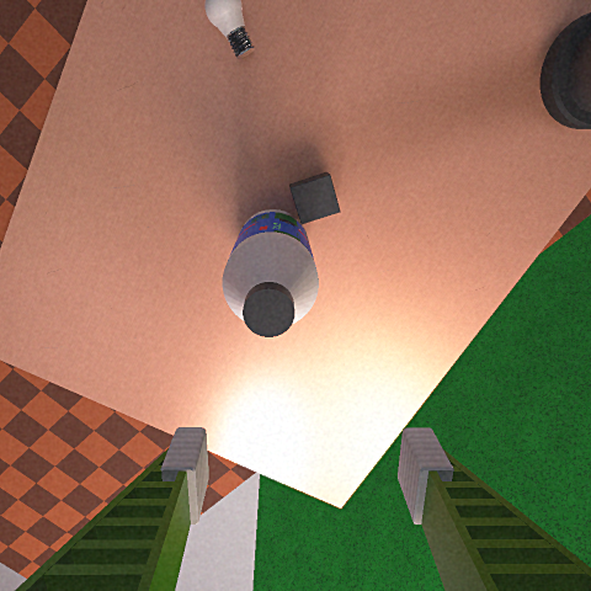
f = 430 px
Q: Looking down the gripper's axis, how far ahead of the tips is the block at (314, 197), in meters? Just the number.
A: 0.255
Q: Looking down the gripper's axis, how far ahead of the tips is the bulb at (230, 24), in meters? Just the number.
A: 0.259
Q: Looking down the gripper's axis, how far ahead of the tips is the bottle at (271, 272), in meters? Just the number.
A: 0.142
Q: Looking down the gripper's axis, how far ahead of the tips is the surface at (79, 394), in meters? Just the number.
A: 0.294
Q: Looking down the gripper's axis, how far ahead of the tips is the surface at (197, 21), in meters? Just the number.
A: 0.283
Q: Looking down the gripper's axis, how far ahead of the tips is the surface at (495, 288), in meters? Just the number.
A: 0.290
